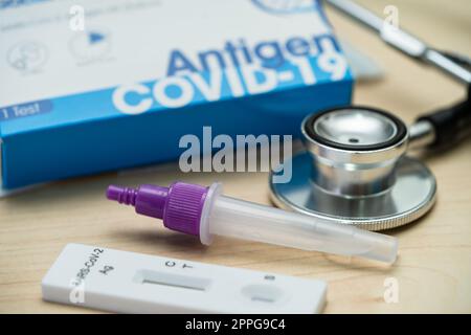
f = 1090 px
range to the stethoscope chest piece seen at (356, 172) (cm): 29.7
farther from viewpoint point (23, 265) vs point (298, 44): point (298, 44)
the rapid test cassette seen at (172, 286) to point (298, 44) dist (cm): 10.4
range to the plastic sample tube seen at (249, 220) (cm): 28.8
camera proximity point (122, 105) vs the rapid test cassette seen at (172, 286): rapid test cassette seen at (172, 286)
point (461, 183) z distance from camera (cm): 31.8
point (122, 105)–the stethoscope chest piece seen at (356, 172) distance (cm): 7.0
distance from point (23, 265) to the plastic sample tube seen at (249, 220) (cm): 6.0
